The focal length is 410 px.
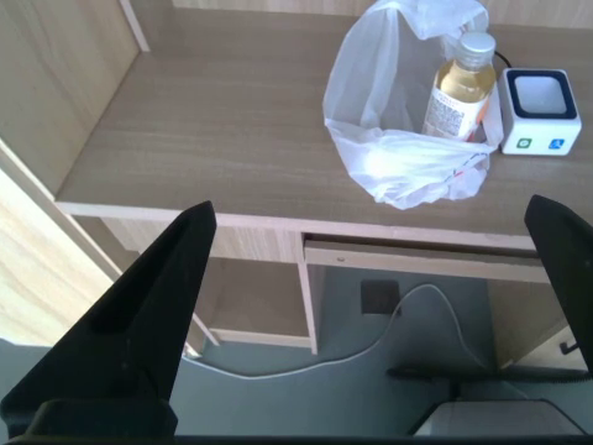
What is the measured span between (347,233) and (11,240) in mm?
485

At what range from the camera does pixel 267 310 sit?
1.068m

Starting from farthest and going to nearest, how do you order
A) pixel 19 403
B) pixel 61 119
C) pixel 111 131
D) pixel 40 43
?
pixel 111 131 → pixel 61 119 → pixel 40 43 → pixel 19 403

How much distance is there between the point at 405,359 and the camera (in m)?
1.071

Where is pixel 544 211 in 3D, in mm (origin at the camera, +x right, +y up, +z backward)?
(71, 3, -113)

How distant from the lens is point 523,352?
35.43 inches

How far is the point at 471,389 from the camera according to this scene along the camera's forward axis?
101.7cm

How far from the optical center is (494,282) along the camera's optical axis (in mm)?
1117

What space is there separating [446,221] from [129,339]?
1.542 feet

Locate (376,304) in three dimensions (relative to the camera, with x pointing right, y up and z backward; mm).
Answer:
(230, -236, -1165)

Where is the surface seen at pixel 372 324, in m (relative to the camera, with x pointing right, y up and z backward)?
(0.213, -0.285, -1.132)

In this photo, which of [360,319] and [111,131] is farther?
[360,319]

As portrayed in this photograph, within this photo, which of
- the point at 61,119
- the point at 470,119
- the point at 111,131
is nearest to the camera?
the point at 470,119

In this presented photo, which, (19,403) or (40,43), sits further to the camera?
(40,43)

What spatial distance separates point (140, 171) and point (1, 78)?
169 mm

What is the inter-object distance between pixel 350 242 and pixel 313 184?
112 millimetres

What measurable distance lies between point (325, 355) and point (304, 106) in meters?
0.713

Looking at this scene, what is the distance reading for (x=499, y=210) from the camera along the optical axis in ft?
1.653

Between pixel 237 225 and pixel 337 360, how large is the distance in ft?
2.268

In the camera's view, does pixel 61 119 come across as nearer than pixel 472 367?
Yes

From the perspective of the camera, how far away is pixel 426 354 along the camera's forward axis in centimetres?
107.5

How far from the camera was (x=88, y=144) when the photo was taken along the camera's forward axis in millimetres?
602

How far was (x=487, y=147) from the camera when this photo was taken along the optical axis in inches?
17.93
